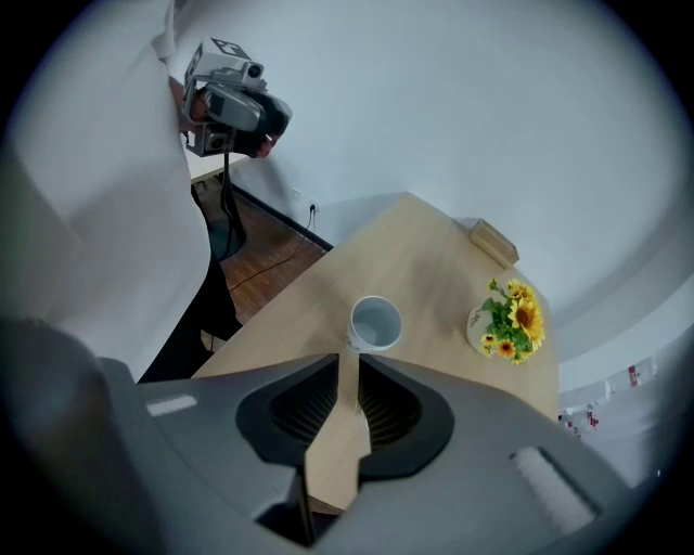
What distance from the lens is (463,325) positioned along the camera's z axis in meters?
0.34

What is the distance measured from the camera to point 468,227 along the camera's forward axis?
24.21 inches

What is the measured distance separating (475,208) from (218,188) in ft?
8.74

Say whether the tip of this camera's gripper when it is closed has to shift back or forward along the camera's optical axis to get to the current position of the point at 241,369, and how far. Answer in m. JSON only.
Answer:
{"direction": "forward", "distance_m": 0.104}

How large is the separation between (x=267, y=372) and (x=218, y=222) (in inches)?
73.65

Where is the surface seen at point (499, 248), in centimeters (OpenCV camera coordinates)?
(59.4, -11.0, 50.5)

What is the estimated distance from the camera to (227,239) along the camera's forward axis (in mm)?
1246

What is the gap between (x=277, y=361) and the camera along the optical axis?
23.1 cm

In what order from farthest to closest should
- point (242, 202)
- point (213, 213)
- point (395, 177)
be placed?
point (242, 202), point (213, 213), point (395, 177)

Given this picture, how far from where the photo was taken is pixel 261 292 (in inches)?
41.96

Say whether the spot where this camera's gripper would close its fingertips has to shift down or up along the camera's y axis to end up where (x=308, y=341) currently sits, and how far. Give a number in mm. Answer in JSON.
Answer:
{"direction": "down", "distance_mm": 57}

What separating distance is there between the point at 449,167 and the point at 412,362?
27.88 inches

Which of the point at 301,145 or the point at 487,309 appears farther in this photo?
the point at 301,145

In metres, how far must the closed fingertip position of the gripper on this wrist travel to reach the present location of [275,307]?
0.21

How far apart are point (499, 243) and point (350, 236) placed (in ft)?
1.95

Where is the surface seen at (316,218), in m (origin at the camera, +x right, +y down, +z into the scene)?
(-0.250, -0.450, 1.208)

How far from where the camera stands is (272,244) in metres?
1.32

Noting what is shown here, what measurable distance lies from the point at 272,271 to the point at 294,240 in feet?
1.22

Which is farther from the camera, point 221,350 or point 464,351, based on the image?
point 464,351

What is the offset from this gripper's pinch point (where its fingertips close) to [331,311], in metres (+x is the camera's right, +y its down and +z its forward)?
(-0.025, 0.012, 0.193)

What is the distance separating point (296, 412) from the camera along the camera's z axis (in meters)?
0.07

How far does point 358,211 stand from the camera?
0.94m

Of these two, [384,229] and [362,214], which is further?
[362,214]

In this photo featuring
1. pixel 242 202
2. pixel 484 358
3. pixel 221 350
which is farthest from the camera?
pixel 242 202

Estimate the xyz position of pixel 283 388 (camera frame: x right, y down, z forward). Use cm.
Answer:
(-3.1, 5.4, 6.7)

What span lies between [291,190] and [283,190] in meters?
0.10

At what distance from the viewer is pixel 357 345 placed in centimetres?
22.2
